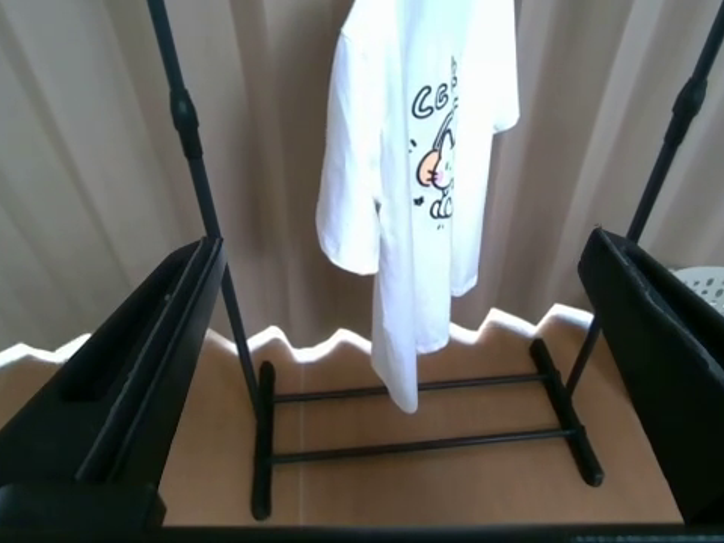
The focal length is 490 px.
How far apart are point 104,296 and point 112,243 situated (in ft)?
0.69

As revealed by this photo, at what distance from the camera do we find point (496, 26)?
748 mm

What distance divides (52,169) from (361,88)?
2.689 feet

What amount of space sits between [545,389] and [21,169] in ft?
4.30

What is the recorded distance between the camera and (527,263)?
1.28 meters

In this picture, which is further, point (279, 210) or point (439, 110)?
point (279, 210)

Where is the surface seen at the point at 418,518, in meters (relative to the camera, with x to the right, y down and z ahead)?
(0.122, 0.533, 1.059)

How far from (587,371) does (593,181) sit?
54.4cm

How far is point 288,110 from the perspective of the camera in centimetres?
93.7

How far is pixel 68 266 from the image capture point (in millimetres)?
1180

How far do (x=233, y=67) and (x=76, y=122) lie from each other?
32.2 cm

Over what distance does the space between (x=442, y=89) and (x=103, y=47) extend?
599 mm

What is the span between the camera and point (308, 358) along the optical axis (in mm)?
1392

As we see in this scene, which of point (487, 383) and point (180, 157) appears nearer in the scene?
point (180, 157)

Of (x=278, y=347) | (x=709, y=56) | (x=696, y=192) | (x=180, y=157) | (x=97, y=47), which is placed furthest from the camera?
(x=278, y=347)

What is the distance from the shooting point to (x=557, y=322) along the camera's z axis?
4.823ft

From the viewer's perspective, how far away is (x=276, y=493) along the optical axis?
1100 mm

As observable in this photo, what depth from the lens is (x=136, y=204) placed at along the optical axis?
3.486ft

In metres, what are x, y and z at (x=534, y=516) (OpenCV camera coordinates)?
(0.373, 0.530, 1.054)

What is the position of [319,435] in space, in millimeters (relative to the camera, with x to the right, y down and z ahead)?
(-105, 401, 1207)

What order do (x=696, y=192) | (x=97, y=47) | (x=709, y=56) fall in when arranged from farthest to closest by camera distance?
(x=696, y=192)
(x=97, y=47)
(x=709, y=56)

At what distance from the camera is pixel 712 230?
1235 mm

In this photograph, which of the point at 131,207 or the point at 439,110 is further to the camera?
the point at 131,207
